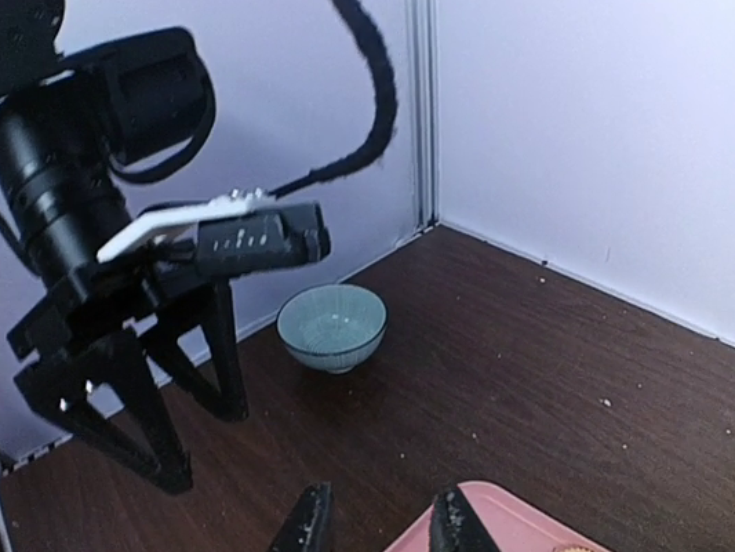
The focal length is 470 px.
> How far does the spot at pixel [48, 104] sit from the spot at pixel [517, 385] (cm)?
The segment joining the spot at pixel [517, 385] and the spot at pixel [48, 104] has a length of 45.0 cm.
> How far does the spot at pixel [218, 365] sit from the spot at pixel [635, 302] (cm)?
The segment joining the spot at pixel [635, 302] and the spot at pixel [218, 365] has a length of 52.1 cm.
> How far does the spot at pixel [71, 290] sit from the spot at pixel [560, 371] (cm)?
The segment joining the spot at pixel [560, 371] and the spot at pixel [71, 290] has a length of 44.7 cm.
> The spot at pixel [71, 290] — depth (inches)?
In this image, the depth of the spot at pixel [71, 290] is roughly 6.0 in.
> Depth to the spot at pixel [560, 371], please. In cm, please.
The distance between the lens and the spot at pixel [560, 371] is 45.7 cm.
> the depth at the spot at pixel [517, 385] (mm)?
Looking through the camera, the spot at pixel [517, 385] is about 449 mm away.
